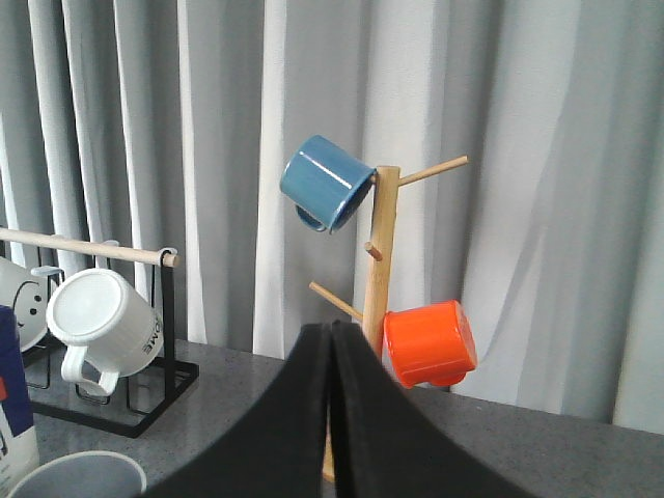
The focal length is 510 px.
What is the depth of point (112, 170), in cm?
72.6
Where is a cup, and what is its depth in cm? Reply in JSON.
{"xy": [326, 182], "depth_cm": 46.1}
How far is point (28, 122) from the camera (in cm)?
74.1
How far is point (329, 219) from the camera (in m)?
0.467
